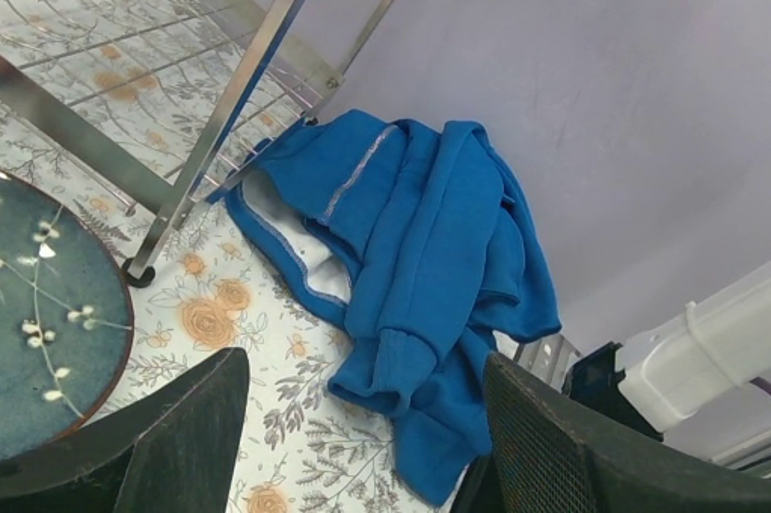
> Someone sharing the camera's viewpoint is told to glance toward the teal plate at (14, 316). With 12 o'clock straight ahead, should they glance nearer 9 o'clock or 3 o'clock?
9 o'clock
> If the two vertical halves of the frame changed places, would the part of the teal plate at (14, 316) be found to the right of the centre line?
yes
